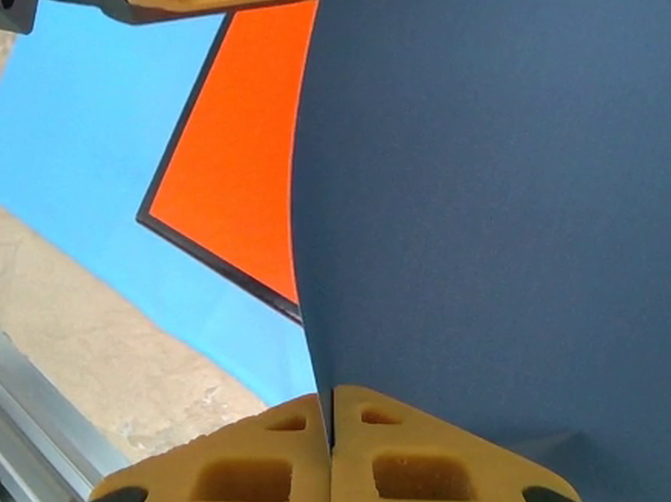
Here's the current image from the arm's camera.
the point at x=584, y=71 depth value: 123 mm
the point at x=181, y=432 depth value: 269 mm
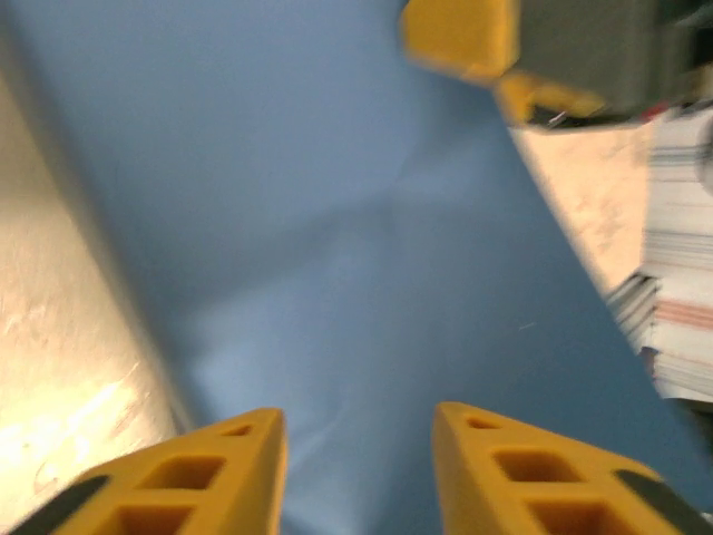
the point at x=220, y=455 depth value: 71 mm
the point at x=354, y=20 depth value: 125 mm
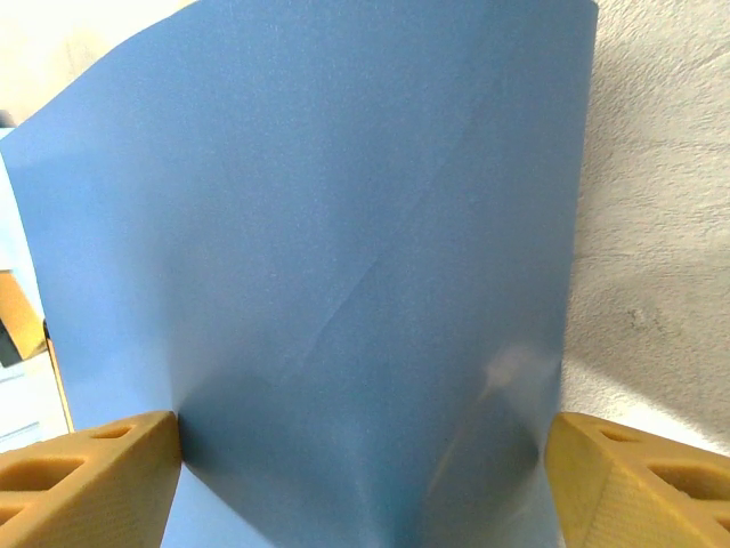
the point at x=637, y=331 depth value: 97 mm
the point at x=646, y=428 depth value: 100 mm
